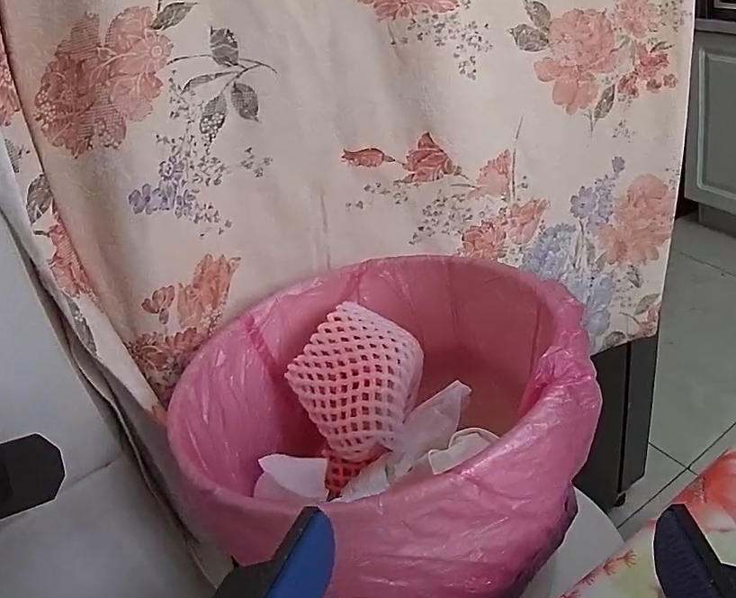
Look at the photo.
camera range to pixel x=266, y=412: 40.5 cm
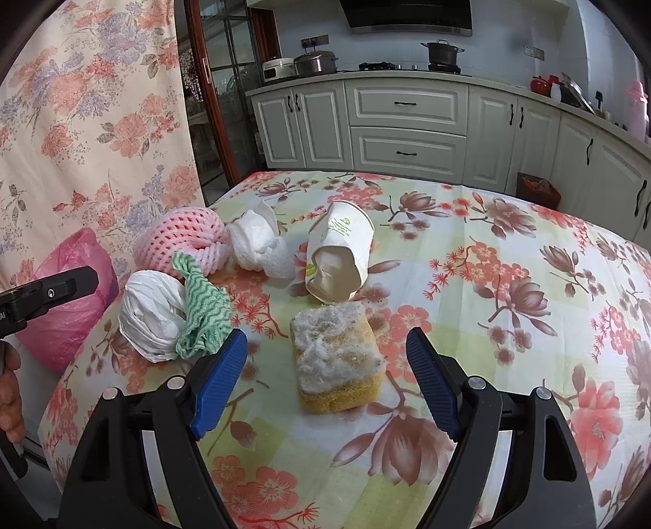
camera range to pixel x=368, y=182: 34.7 cm
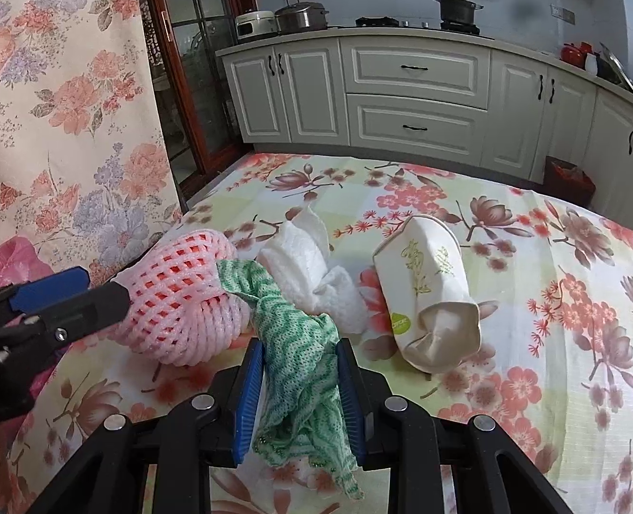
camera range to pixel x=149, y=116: 49.3 cm
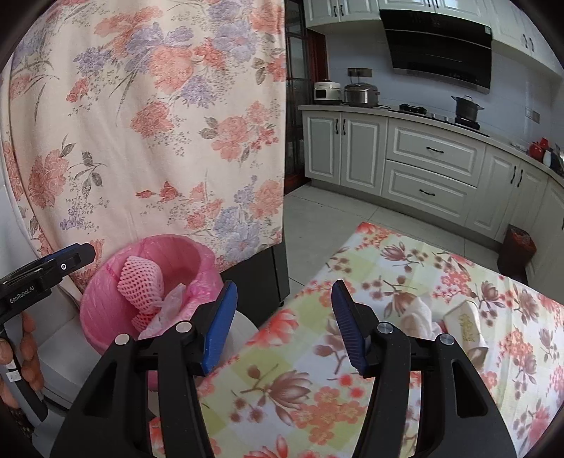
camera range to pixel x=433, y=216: 137.7 cm
